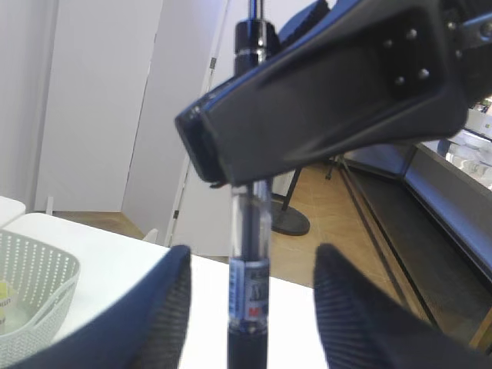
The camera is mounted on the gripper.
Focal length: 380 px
How far should the end effector advance along its axis to be level with the basket @ <40, 270>? In centimetres, please. Roughly is fine. Digits only.
29
Align with the basket @ <40, 270>: left or right?
left
